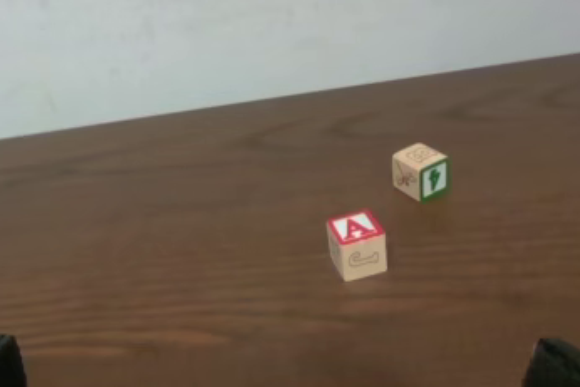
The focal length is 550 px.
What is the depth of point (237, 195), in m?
0.459
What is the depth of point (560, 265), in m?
0.333
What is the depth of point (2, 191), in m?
0.531
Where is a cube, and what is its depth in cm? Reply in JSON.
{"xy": [356, 230], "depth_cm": 34.5}
